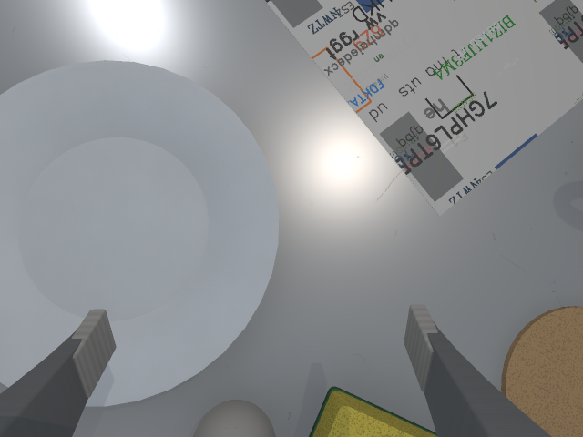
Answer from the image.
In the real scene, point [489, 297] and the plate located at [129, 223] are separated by 0.21 m, point to point.
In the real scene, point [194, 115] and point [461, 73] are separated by 0.16 m, point to point.
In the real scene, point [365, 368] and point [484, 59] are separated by 0.20 m, point to point.
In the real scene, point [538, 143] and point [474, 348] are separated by 0.13 m, point to point.
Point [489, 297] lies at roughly 0.22 m from the camera.
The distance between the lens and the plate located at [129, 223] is 0.21 m.
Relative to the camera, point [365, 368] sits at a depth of 0.21 m.
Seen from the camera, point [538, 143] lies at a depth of 0.24 m.
